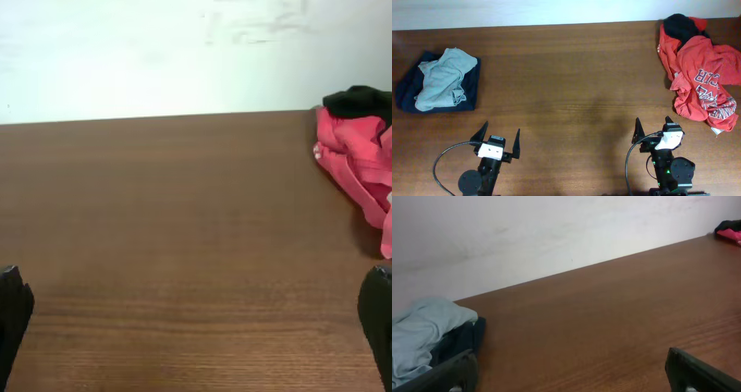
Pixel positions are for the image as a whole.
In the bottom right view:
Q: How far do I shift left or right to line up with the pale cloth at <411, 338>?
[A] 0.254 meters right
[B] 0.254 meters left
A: B
